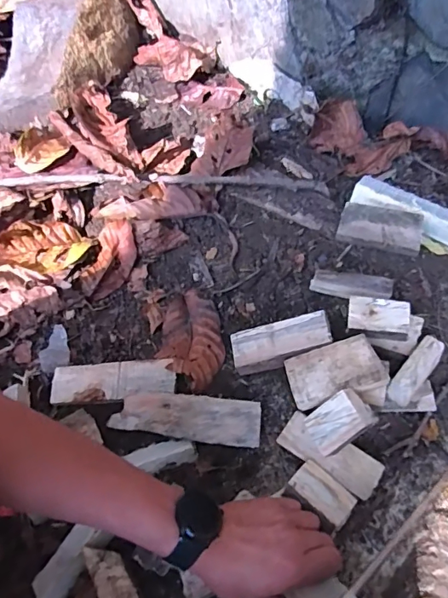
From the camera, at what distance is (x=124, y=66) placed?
0.84 m

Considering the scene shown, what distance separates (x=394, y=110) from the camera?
682 mm

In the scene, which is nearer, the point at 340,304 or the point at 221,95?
the point at 340,304

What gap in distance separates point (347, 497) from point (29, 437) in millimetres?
314

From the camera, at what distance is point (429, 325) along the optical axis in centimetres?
58.0

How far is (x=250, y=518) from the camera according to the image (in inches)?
16.87

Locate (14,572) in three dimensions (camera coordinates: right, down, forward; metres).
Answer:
(-0.221, 0.289, 0.504)

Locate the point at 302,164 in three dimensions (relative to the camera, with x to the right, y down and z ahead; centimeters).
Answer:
(11.8, -20.1, 71.2)

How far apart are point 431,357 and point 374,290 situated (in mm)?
99

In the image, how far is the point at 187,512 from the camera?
417 millimetres

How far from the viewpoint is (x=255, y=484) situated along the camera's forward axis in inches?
20.59

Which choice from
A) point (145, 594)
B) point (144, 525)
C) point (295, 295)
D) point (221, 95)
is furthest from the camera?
point (221, 95)

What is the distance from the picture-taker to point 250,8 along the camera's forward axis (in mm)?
714

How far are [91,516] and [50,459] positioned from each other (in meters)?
0.06

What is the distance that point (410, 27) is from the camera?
0.60 metres

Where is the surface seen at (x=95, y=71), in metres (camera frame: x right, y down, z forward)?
(-0.210, -0.371, 0.779)

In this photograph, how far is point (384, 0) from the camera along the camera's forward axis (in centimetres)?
58.9

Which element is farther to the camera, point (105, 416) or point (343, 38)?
point (343, 38)

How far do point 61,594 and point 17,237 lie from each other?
44.4 centimetres

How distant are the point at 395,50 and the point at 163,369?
50.6 centimetres

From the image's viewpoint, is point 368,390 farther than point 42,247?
No

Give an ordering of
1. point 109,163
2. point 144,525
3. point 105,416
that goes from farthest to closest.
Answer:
point 109,163
point 105,416
point 144,525

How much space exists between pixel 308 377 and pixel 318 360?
2.2 centimetres
